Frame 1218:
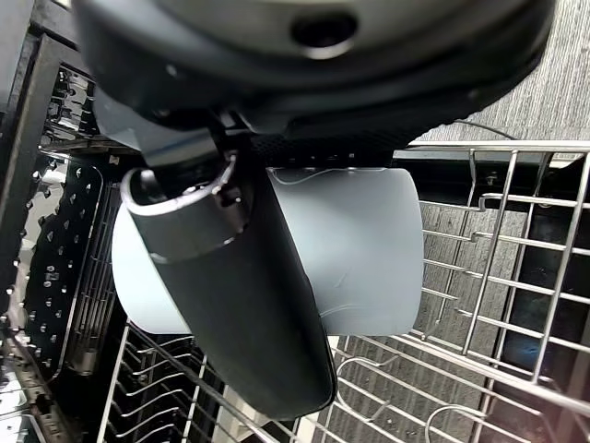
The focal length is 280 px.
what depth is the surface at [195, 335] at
7 centimetres
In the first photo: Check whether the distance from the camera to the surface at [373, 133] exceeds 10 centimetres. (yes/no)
no
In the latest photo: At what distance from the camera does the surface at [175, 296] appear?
6 centimetres
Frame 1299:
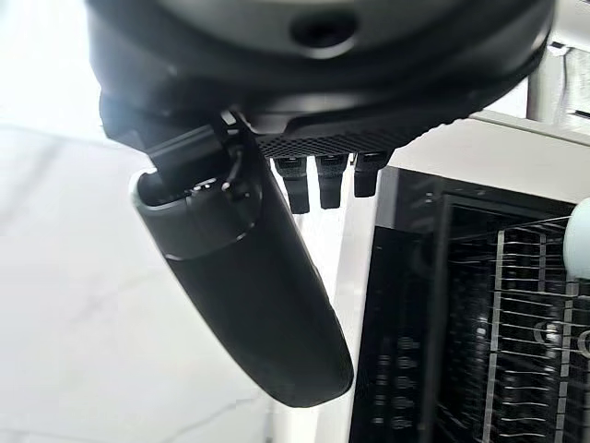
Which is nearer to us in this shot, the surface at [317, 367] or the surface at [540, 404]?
the surface at [317, 367]
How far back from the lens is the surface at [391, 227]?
37 centimetres
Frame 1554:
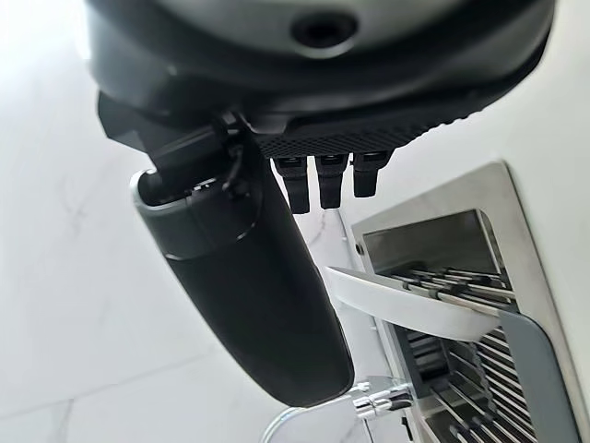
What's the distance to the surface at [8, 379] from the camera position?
57 centimetres
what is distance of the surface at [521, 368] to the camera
16 centimetres
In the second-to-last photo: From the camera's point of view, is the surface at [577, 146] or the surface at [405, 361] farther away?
the surface at [577, 146]
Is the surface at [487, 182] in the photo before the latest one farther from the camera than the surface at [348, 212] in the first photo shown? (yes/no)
yes
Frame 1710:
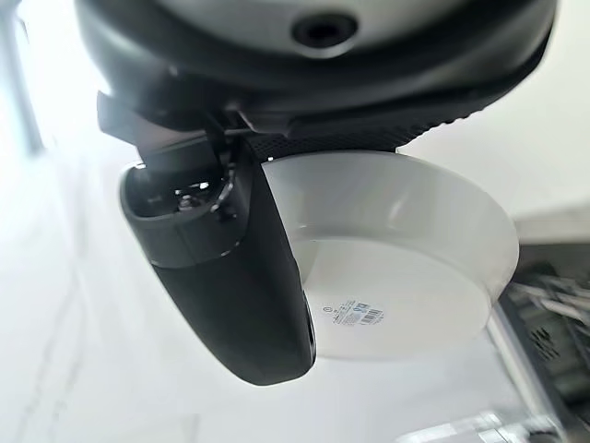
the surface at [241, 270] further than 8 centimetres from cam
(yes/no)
no
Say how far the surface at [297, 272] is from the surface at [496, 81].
6 centimetres
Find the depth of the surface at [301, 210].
12 centimetres
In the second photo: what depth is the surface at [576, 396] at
36 centimetres
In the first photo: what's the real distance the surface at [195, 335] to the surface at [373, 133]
6 centimetres
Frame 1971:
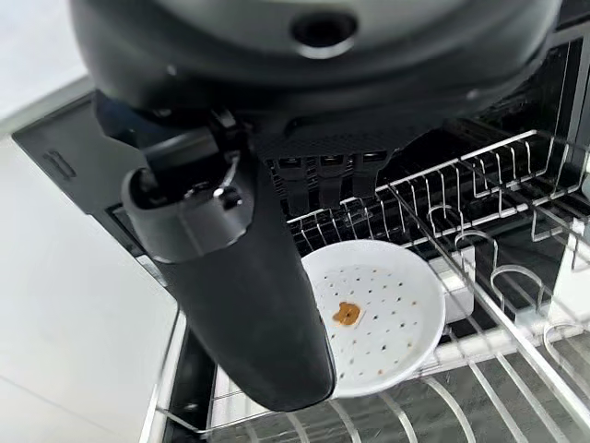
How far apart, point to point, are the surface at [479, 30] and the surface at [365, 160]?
6 centimetres
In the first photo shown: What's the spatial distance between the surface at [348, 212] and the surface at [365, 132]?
4 centimetres
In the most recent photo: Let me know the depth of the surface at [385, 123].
5 centimetres
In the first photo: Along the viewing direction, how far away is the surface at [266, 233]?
6 centimetres
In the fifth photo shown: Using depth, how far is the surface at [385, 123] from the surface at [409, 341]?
29 centimetres
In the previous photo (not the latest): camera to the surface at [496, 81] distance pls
5 centimetres
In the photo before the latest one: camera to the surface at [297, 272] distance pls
8 centimetres
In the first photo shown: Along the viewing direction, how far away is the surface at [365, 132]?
6 centimetres
